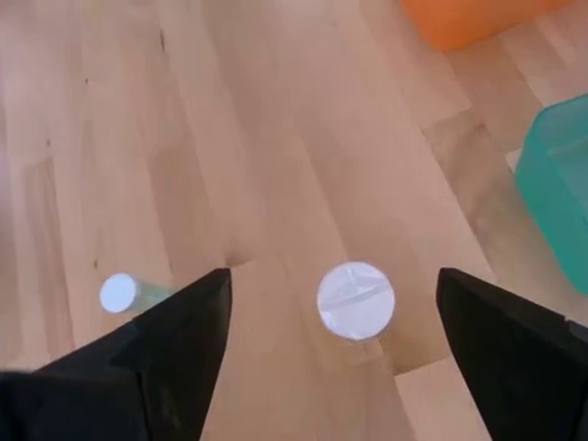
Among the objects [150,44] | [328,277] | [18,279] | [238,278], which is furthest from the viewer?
[150,44]

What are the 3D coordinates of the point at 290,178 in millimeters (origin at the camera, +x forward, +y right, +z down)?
(341, -2, -36)

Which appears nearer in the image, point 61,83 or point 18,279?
point 18,279

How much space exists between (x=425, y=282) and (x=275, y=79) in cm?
22.9

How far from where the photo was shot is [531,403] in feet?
0.229

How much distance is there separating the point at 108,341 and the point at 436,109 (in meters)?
0.329

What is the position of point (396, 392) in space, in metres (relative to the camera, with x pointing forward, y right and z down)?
(0.276, 0.071, 0.120)

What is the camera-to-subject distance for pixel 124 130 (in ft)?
1.282

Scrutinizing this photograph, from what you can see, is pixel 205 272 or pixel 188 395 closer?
pixel 188 395

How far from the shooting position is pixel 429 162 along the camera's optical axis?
0.323 m

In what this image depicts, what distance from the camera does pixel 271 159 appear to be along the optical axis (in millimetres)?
350

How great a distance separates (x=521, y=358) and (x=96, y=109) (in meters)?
0.436

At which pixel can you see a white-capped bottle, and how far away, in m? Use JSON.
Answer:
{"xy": [355, 299], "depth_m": 0.234}

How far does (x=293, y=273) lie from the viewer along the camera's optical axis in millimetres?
315

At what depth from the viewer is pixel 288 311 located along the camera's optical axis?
12.08 inches

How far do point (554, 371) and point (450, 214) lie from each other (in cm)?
25.6

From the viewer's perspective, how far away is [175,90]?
39.4 centimetres

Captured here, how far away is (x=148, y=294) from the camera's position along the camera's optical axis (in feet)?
0.979
